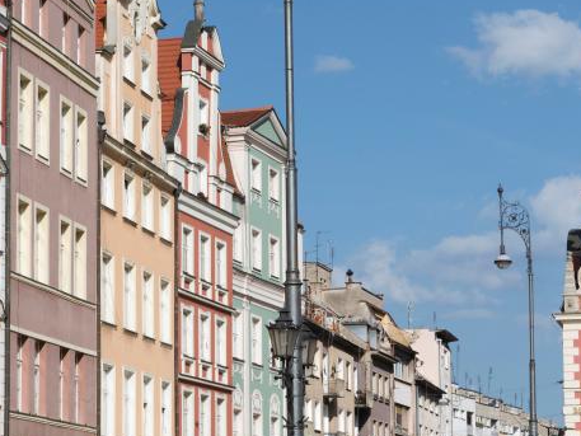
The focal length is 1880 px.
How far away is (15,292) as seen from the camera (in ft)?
156

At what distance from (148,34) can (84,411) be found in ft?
45.7

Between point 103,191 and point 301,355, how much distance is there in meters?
26.0

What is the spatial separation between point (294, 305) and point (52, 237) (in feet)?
68.9

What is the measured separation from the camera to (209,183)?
66.7 meters

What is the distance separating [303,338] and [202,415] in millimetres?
35293

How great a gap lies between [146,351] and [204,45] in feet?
43.6

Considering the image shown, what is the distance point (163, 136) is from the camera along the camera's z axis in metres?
62.8

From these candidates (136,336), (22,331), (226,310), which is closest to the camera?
(22,331)

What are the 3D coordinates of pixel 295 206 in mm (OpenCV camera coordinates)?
(80, -182, 30135)

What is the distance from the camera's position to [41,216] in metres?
49.8

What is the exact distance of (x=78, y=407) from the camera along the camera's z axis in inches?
2056

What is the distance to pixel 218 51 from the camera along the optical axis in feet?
225

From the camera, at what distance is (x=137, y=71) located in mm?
59247

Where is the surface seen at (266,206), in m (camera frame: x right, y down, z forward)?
(-0.96, -0.45, 74.86)

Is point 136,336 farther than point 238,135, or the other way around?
point 238,135

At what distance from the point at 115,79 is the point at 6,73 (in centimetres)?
956

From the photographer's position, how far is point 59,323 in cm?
5060

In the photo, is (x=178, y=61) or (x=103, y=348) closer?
(x=103, y=348)

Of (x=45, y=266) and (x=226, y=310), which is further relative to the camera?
(x=226, y=310)

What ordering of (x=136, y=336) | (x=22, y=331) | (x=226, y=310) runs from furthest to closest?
(x=226, y=310) → (x=136, y=336) → (x=22, y=331)

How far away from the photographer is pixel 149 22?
60702 mm

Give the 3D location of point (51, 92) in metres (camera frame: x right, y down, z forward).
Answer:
(-6.45, -3.40, 50.67)
